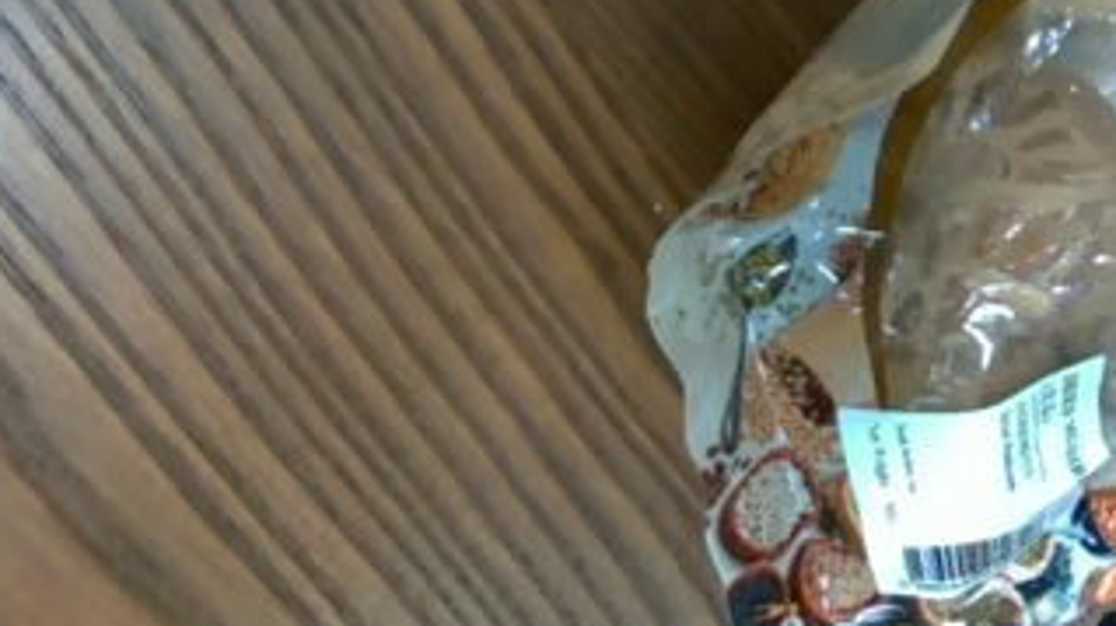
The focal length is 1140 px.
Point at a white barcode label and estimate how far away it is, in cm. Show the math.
Position in the image: (967, 477)
Edges: (860, 509), (1107, 458)
Size in the image = sqrt((1107 - 860)^2 + (509 - 458)^2) = 252 px
True size ≈ 3.9 cm
Distance = focal length * true size / size in the image = 1140 * 3.9 / 252 = 17.6 cm
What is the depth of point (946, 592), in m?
0.195
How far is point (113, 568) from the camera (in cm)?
20.8
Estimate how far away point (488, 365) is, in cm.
19.5
